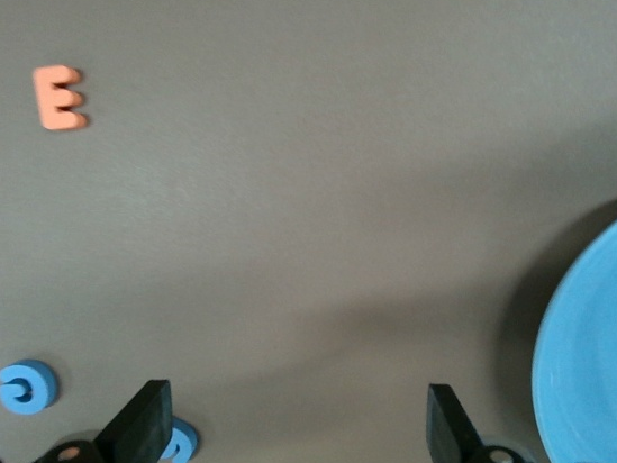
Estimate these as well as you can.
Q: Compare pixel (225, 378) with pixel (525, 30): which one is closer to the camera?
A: pixel (525, 30)
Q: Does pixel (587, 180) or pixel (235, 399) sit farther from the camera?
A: pixel (235, 399)
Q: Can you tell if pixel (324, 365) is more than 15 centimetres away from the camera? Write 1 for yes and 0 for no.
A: 1
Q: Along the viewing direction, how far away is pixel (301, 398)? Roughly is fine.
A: about 25 centimetres
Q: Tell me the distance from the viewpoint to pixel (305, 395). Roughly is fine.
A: about 25 centimetres
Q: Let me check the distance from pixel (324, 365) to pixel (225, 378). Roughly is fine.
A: about 6 centimetres
